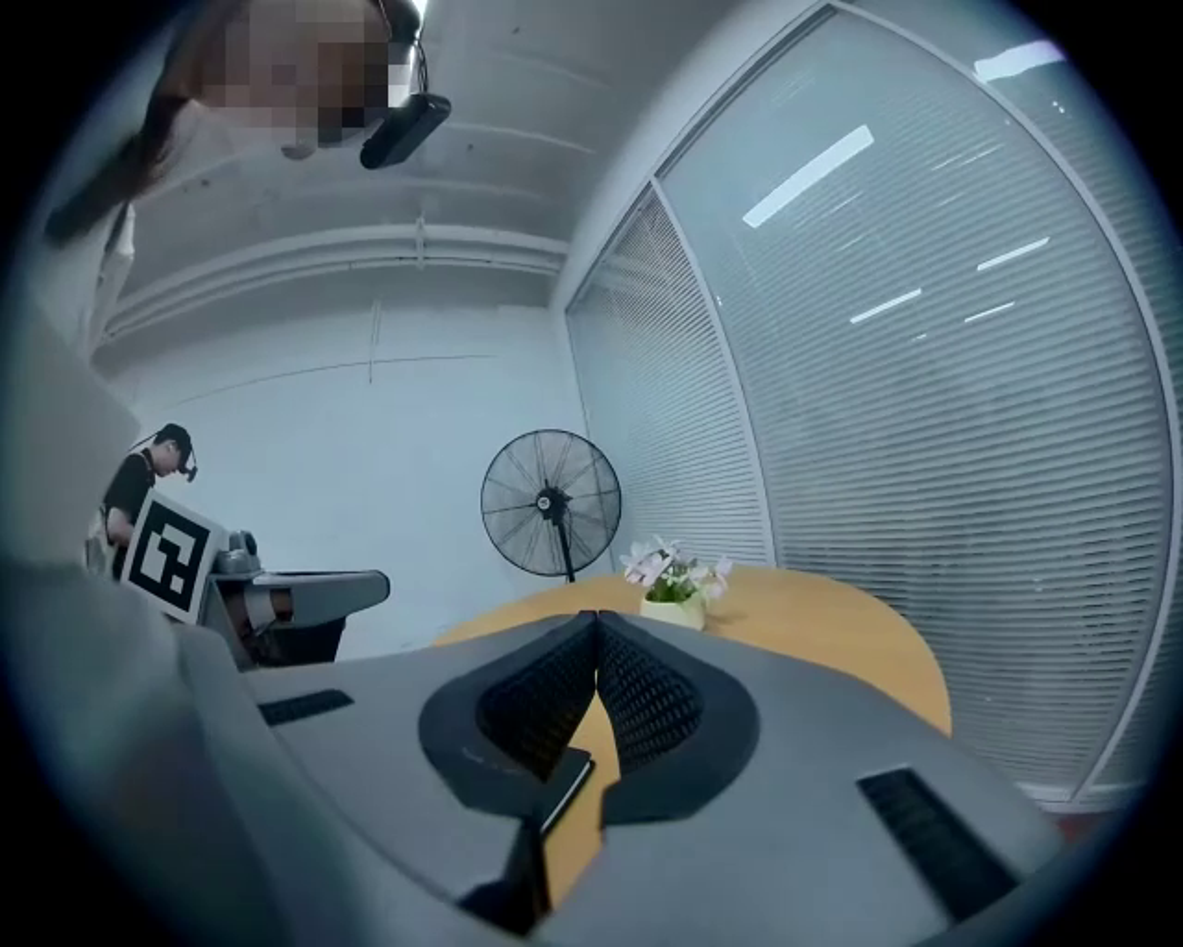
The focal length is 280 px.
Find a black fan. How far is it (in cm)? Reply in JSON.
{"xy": [551, 491], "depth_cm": 147.3}
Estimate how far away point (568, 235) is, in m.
1.649
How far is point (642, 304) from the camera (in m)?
1.174
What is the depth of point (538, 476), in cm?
148.8
